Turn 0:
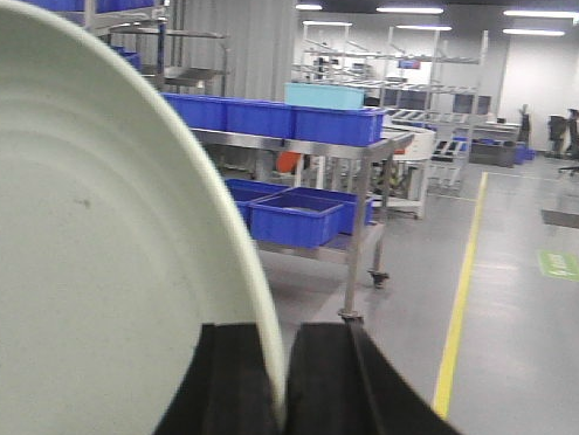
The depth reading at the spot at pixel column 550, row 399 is 211.3 cm.
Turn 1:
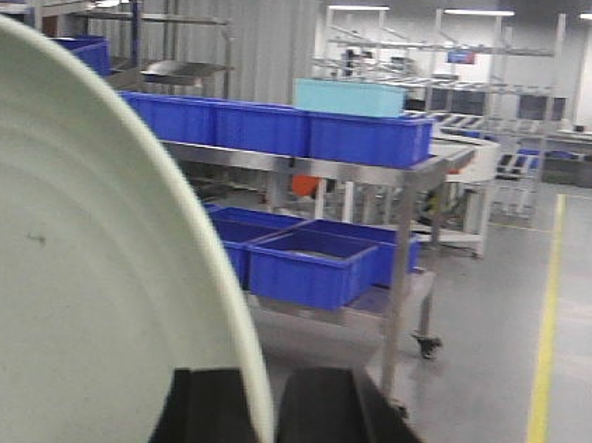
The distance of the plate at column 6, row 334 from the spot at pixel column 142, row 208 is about 5.1 cm.
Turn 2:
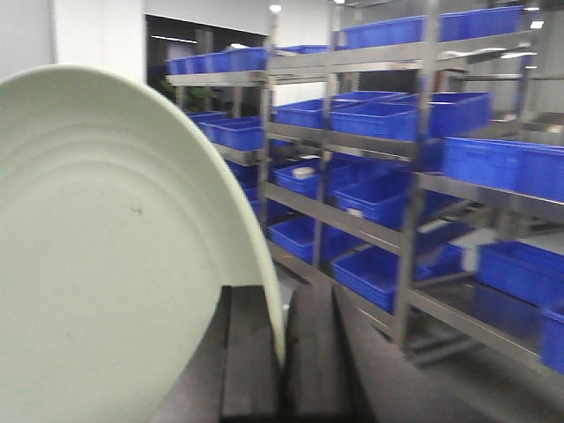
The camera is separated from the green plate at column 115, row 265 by 17.3 cm.
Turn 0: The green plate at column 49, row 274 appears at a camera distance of 16.6 cm.
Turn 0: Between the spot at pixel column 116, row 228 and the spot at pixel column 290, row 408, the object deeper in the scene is the spot at pixel column 116, row 228.
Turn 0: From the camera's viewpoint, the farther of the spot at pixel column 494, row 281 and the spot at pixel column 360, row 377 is the spot at pixel column 494, row 281.
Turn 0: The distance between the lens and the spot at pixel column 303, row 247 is 246.3 cm.
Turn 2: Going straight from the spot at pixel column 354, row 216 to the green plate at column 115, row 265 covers 215.7 cm.
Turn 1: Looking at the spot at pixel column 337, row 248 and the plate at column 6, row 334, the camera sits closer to the plate at column 6, row 334.
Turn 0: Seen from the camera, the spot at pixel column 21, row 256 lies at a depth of 16.9 cm.
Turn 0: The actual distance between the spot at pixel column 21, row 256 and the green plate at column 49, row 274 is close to 1.2 cm.
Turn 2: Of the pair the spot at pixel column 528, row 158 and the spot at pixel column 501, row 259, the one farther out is the spot at pixel column 501, row 259.
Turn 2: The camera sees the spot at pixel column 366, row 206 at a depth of 223.1 cm.
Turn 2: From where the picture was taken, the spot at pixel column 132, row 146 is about 16.7 cm away.
